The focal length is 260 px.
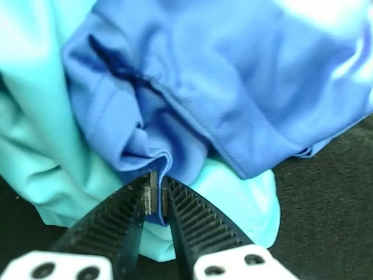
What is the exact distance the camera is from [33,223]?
20.2 centimetres

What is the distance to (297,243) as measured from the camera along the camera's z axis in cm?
19.0

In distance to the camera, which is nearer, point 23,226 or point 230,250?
point 230,250

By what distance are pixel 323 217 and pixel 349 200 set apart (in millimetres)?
21

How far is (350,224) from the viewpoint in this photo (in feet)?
0.602

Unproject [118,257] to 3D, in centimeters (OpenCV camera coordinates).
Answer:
(-1.8, 3.6, 7.9)

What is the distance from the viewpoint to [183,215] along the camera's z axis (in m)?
0.097

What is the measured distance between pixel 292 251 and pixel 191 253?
5.60 inches

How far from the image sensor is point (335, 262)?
7.48 inches

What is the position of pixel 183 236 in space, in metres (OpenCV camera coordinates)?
(0.001, 0.033, 0.088)

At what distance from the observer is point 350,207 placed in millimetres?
182

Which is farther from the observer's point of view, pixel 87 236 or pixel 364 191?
pixel 364 191

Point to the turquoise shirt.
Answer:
(34, 146)

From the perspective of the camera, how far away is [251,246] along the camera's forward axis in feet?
0.264

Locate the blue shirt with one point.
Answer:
(234,87)

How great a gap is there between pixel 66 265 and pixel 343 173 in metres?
0.175

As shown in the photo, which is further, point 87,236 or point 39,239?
point 39,239

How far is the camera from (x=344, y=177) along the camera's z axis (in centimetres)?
17.8
